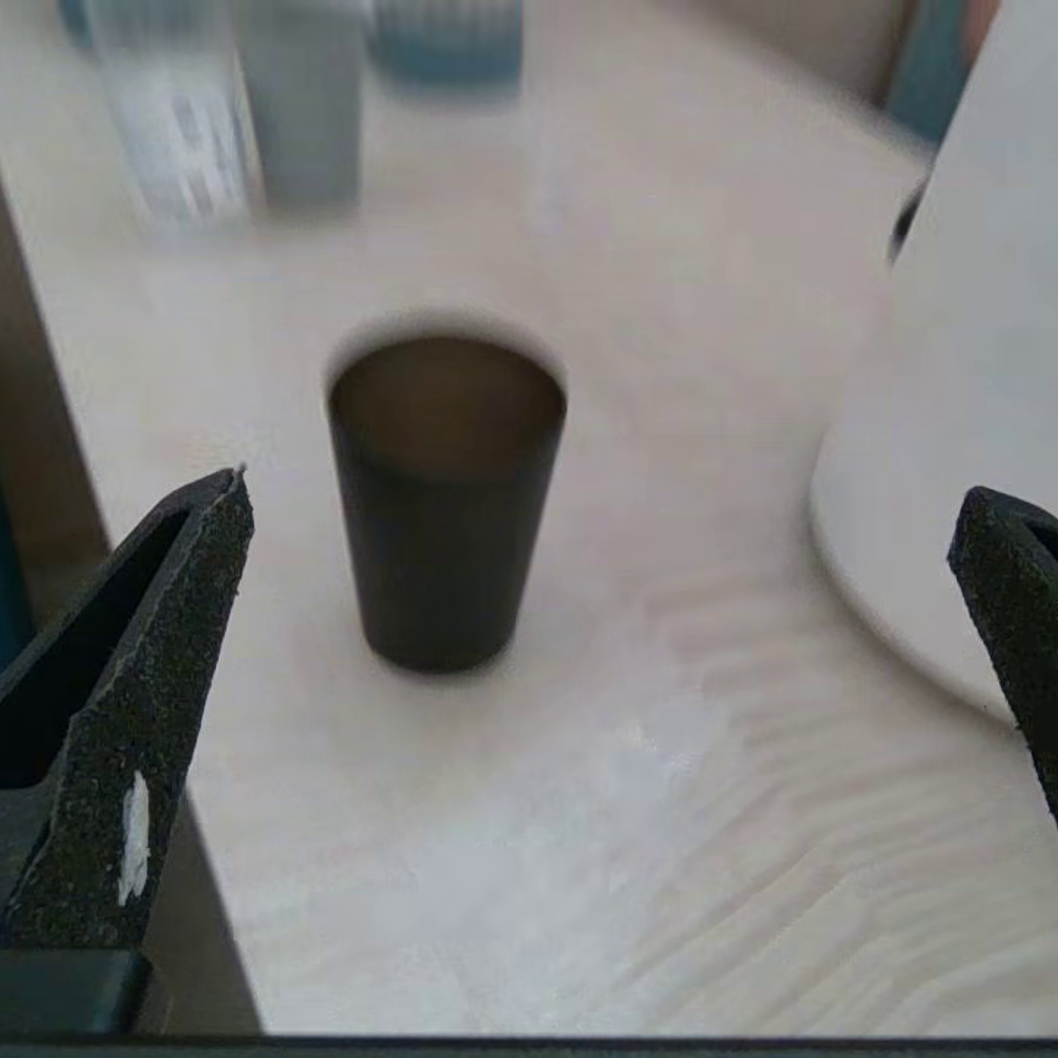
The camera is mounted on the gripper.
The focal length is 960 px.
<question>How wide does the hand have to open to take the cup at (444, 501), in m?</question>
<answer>approx. 0.066 m</answer>
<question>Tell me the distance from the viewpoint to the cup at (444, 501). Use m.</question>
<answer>approx. 0.286 m</answer>
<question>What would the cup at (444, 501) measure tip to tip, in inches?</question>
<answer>approx. 4.8 in</answer>
